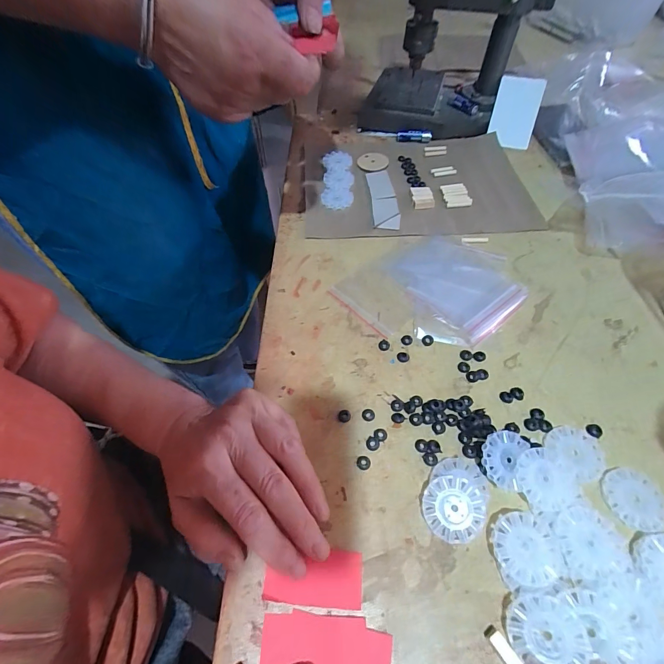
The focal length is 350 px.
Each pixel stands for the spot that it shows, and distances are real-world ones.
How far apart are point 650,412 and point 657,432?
1.7 cm

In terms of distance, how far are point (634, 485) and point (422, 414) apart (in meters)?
0.150

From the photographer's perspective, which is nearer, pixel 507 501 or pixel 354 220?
pixel 507 501

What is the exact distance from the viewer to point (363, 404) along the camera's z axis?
0.283 metres

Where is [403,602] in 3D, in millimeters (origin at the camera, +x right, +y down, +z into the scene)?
(43, 163, 211)

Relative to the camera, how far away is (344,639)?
0.202 metres

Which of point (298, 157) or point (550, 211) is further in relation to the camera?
point (298, 157)

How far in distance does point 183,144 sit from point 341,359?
0.935 ft

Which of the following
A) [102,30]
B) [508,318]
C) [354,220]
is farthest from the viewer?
[354,220]

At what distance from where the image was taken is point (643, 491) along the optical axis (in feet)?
0.799

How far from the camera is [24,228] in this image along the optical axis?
33.9 cm

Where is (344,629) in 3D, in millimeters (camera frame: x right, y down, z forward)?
(7, 173, 204)

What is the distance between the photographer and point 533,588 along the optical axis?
20.7cm

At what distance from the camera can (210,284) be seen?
1.622ft

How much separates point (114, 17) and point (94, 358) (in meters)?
0.245

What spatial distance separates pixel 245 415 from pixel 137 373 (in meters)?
0.132

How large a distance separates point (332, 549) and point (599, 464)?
0.660ft

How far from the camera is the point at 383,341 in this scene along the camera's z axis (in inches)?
12.52

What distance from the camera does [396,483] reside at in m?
0.250

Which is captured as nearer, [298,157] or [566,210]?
[566,210]

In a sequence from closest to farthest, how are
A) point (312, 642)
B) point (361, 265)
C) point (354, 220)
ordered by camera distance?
1. point (312, 642)
2. point (361, 265)
3. point (354, 220)

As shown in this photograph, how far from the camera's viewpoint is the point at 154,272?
42.5cm

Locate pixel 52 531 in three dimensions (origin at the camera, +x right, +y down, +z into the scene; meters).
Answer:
(-0.172, 0.123, 0.217)
